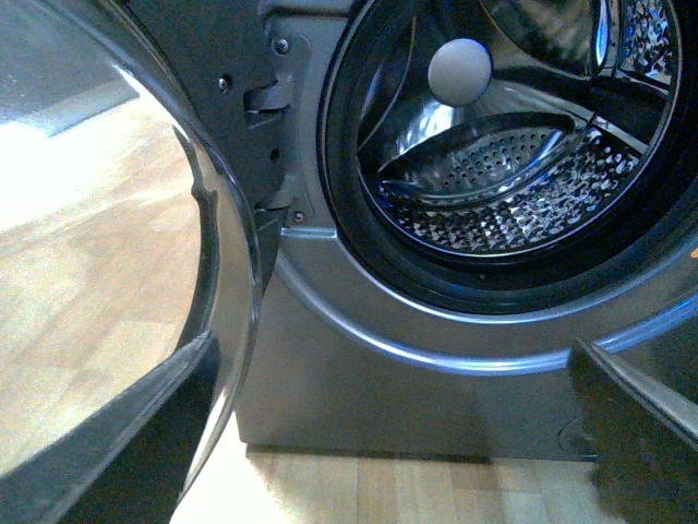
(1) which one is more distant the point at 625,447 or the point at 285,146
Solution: point at 285,146
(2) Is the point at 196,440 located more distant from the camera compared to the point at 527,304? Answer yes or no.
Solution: No
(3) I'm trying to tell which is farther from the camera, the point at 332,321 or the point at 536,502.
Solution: point at 536,502
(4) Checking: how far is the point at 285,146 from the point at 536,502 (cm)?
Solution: 59.0
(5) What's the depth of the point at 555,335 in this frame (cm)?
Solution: 49.4
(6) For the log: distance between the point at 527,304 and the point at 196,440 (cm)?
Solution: 45.8
